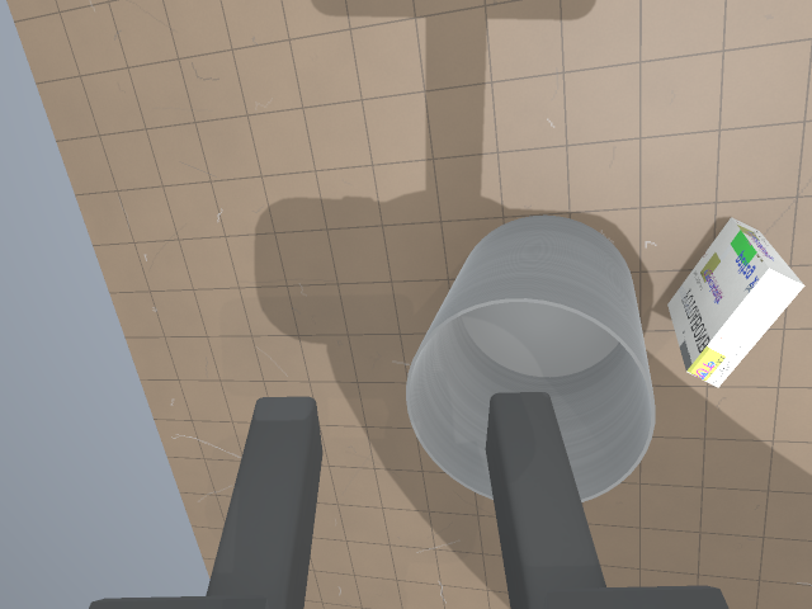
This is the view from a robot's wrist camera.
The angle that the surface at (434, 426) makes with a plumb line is 0 degrees.
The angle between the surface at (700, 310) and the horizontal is 90 degrees.
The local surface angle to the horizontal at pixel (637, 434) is 90 degrees.
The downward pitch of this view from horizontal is 61 degrees.
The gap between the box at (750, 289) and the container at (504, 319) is 1.1 cm.
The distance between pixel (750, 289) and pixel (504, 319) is 9.5 cm.
